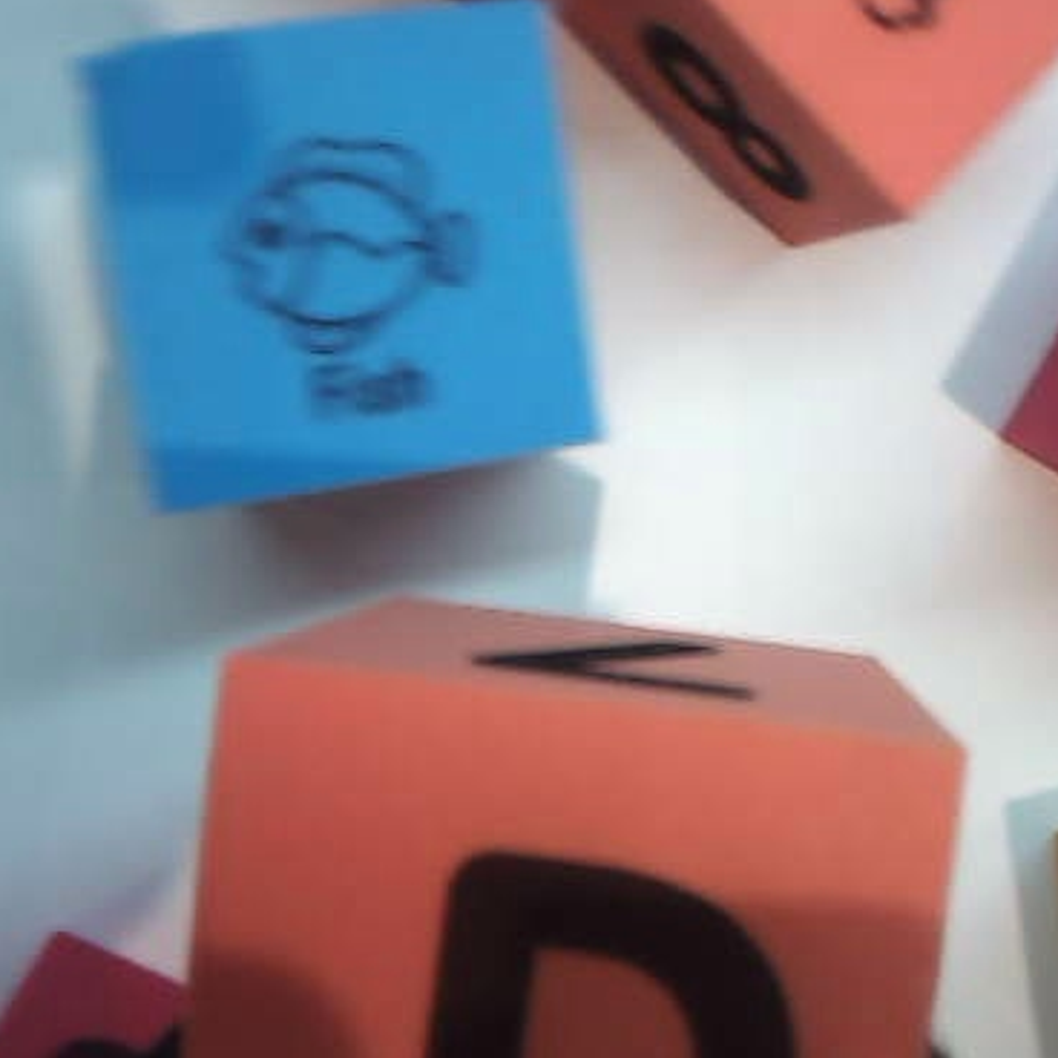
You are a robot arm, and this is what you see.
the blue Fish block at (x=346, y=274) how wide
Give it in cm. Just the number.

4.9

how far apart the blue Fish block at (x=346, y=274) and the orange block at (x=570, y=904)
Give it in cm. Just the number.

8.4

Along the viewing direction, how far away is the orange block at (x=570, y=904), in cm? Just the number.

8.2

